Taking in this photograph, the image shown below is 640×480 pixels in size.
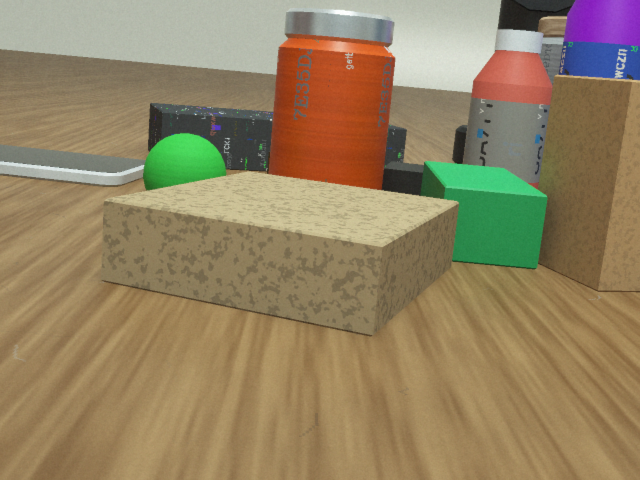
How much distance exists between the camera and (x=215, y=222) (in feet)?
0.86

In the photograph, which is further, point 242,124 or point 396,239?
point 242,124

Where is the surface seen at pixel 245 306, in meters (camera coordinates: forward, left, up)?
(0.263, 0.023, -0.021)

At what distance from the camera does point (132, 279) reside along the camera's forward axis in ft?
0.91

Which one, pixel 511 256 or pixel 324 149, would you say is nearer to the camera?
pixel 511 256

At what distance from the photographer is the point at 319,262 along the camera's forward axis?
252 mm

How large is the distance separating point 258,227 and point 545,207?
0.497ft

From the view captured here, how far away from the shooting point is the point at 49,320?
0.783ft

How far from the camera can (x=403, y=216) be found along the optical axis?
29.4 centimetres

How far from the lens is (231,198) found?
0.980 feet

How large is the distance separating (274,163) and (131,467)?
29.6 centimetres

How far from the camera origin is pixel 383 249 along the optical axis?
0.24 meters

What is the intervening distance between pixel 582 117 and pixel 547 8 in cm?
38.1

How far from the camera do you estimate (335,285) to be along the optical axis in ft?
0.82

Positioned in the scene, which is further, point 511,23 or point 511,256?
point 511,23

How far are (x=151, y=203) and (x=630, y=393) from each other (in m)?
0.16

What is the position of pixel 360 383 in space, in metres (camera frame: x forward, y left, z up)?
(0.213, -0.010, -0.036)
